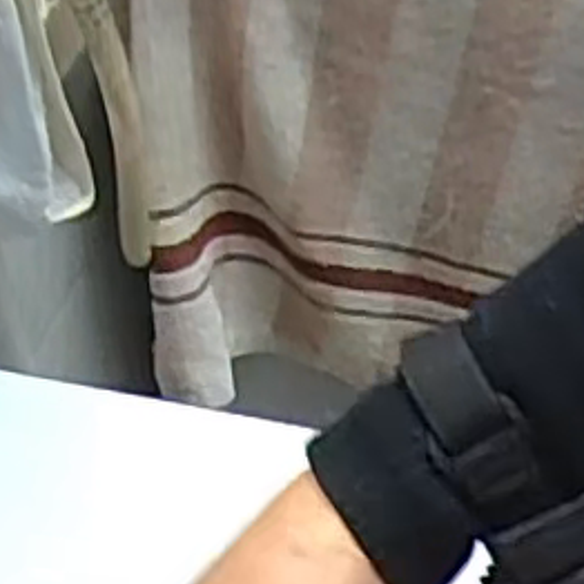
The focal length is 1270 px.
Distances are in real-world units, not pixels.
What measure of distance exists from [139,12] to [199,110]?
74 mm

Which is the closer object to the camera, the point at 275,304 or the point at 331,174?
the point at 331,174

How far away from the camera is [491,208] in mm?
844

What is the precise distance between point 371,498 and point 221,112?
0.53 m

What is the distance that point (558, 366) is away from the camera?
0.35 metres

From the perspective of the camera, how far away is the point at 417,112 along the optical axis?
81.2cm

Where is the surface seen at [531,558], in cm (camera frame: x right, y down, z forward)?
(6.7, 7.5, 35.4)

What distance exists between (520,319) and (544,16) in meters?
0.44

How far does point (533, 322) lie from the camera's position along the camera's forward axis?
0.36 meters

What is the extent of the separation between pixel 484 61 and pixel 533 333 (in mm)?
455

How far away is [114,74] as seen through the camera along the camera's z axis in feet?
2.19

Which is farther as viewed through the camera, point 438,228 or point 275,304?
point 275,304

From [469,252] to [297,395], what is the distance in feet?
0.59

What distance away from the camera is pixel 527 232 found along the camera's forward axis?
835 millimetres

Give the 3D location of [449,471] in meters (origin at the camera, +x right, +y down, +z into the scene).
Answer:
(0.044, 0.051, 0.359)

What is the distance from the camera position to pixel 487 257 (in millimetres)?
864

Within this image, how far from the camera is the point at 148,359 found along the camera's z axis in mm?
908

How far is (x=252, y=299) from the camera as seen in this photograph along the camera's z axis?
3.221ft

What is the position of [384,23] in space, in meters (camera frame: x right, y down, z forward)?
(0.055, -0.160, 0.778)
